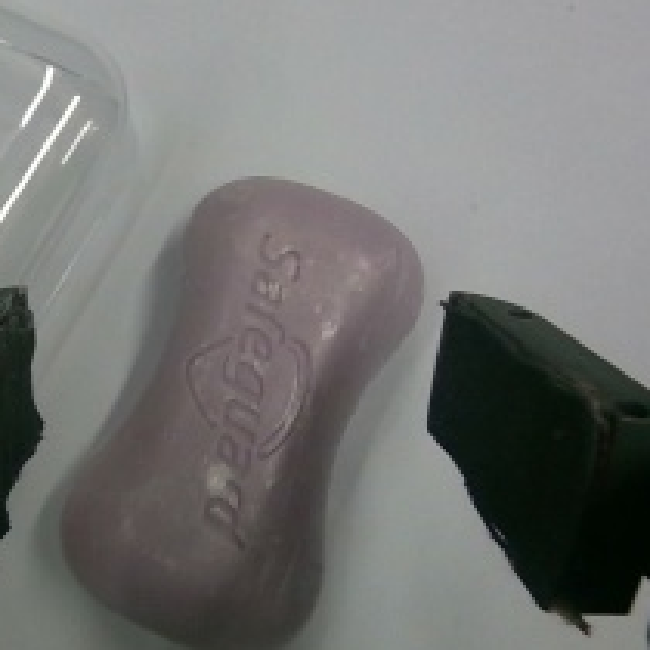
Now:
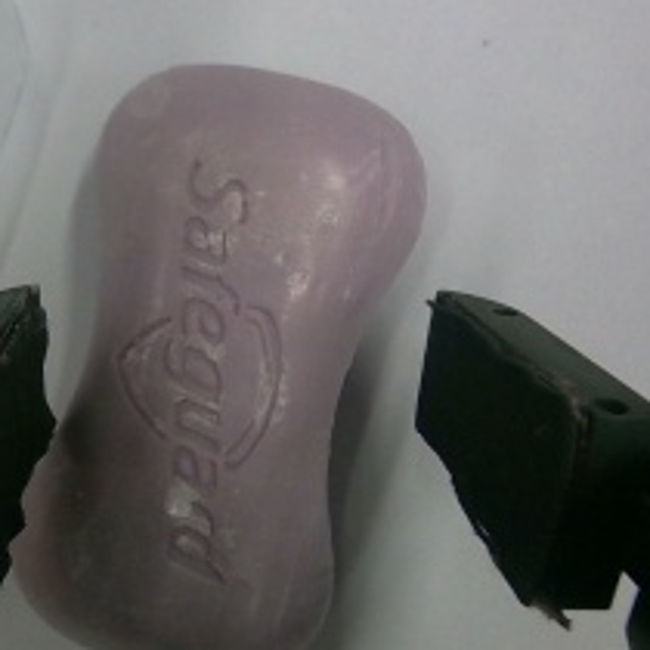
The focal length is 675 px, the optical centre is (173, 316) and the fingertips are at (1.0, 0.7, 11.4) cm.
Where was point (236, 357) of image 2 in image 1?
[277, 374]
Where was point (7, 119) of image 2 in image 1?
[112, 200]
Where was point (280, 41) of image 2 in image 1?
[326, 180]
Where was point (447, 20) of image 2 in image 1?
[448, 185]
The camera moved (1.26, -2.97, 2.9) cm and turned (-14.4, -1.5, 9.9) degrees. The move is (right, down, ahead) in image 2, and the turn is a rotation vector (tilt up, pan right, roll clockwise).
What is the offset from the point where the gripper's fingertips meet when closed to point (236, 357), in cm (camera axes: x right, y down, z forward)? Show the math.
In image 1: (277, 374)
Lens distortion: small
Corrected for the turn = (277, 374) rotated by (14.4, 1.5, -9.9) degrees = (290, 183)
Disparity in y = 183 - 357 = -174 px
Pixels from centre = 183 - 316 = -133 px
Depth = (focal length * move down - pixels from centre * move ahead) / disparity = (675 * (-2.97) - (-133) * 2.9) / (-174) = (-2004.75 - (-385.7)) / (-174) = -1619.05 / (-174) = 9.3 cm
Right of the camera = (x - centre x) * depth / focal length = (236 - 173) * 9.3 / 675 = 0.9 cm
Down from the camera = (y - centre y) * depth / focal length = (357 - 316) * 9.3 / 675 = 0.6 cm
From the fingertips = (right, down, depth) - fingertips = (0.9, 0.6, 9.3) - (1.0, 0.7, 11.4) = (-0.1, -0.1, -2.1) cm
Between the fingers? yes
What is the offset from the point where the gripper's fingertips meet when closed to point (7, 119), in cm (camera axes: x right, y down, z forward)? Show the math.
In image 1: (112, 200)
Lens distortion: small
Corrected for the turn = (112, 200) rotated by (14.4, 1.5, -9.9) degrees = (90, 27)
Disparity in y = 27 - 119 = -92 px
Pixels from centre = 27 - 316 = -289 px
Depth = (focal length * move down - pixels from centre * move ahead) / disparity = (675 * (-2.97) - (-289) * 2.9) / (-92) = (-2004.75 - (-838.1)) / (-92) = -1166.65 / (-92) = 12.7 cm
Right of the camera = (x - centre x) * depth / focal length = (7 - 173) * 12.7 / 675 = -3.1 cm
Down from the camera = (y - centre y) * depth / focal length = (119 - 316) * 12.7 / 675 = -3.7 cm
From the fingertips = (right, down, depth) - fingertips = (-3.1, -3.7, 12.7) - (1.0, 0.7, 11.4) = (-4.1, -4.4, 1.3) cm
Between the fingers? no
